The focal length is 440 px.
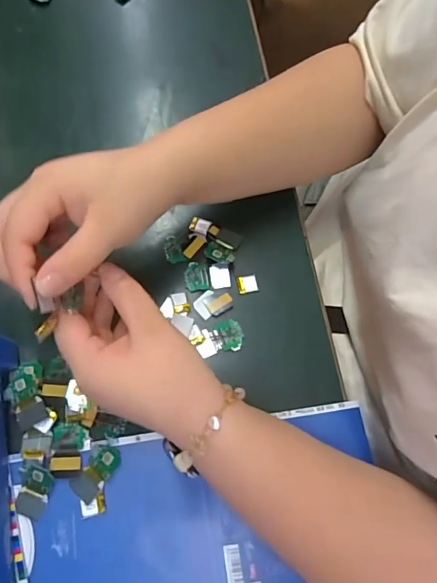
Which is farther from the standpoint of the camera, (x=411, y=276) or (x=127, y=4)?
(x=127, y=4)

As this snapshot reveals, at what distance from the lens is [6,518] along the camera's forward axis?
1.033ft

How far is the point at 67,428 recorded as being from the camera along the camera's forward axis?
33.4cm

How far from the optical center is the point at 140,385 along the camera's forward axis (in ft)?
0.874

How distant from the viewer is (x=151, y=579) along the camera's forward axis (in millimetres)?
321

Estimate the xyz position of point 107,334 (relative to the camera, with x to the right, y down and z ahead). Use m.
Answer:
(-0.080, 0.031, 0.321)

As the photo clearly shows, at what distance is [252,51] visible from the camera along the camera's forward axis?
48.8 cm

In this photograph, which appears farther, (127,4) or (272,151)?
(127,4)

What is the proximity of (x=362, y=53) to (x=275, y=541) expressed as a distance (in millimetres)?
351

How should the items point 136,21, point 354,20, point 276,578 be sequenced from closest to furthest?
point 276,578, point 136,21, point 354,20

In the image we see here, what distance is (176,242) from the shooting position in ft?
1.270

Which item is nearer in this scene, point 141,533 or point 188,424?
point 188,424

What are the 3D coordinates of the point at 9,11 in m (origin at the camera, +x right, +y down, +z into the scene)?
(-0.227, -0.305, 0.467)

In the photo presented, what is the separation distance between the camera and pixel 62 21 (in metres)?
0.474

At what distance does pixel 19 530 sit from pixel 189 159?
11.16 inches

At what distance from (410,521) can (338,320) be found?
0.548ft

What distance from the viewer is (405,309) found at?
0.261m

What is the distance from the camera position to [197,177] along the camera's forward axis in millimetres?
302

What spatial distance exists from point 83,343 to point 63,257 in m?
0.053

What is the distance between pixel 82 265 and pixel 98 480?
166 millimetres

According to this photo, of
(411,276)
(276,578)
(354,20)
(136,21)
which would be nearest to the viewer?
(411,276)

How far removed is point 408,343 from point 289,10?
47.4cm

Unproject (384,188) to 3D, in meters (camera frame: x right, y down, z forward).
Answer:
(0.113, -0.070, 0.301)
